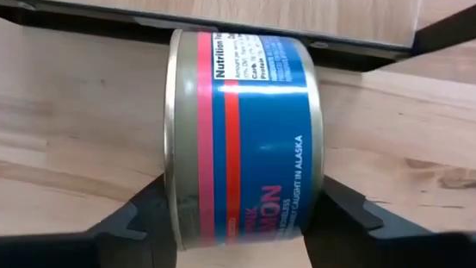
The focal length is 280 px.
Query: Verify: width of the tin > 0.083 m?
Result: no
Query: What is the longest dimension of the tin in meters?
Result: 0.065 m
